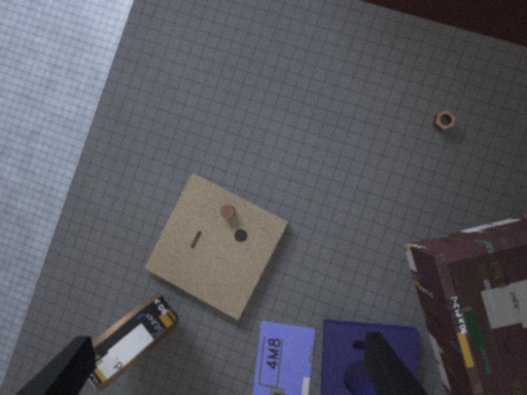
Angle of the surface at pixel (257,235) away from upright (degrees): 90°
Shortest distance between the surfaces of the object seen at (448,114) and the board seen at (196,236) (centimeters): 17cm
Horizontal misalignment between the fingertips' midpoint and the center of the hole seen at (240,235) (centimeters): 4cm
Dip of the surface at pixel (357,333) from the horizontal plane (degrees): 0°
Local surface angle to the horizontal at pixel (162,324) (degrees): 69°
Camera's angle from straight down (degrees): 6°
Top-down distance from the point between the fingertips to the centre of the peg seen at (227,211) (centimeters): 6cm
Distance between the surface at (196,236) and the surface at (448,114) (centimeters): 27cm
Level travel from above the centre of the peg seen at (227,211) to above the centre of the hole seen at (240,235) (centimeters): 3cm
